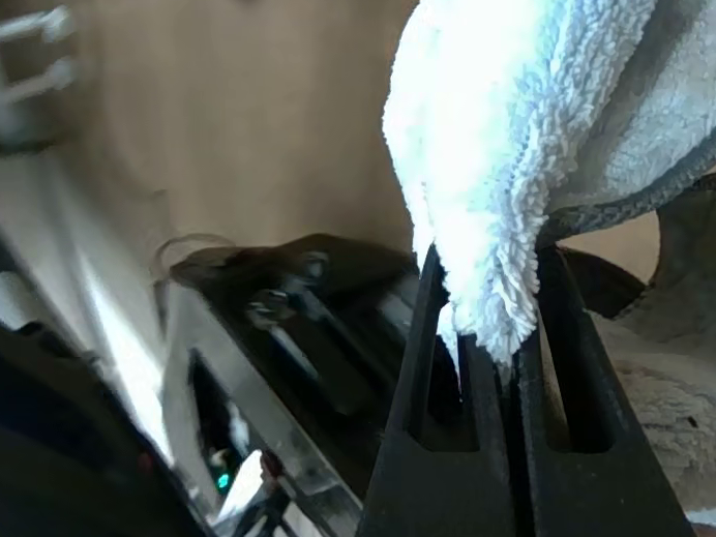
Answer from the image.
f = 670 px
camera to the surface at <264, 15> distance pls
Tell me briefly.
0.77 meters.
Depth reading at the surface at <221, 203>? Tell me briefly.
About 1.12 meters from the camera.
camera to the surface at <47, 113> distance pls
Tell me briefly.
Its depth is about 1.85 meters.
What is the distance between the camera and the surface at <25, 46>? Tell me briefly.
Somewhere near 1.64 meters.
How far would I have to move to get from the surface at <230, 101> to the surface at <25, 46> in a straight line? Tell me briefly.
The distance is about 0.96 meters.
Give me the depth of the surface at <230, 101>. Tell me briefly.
0.94 meters.
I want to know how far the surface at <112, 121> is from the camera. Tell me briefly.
The camera is 1.42 meters from the surface at <112, 121>.
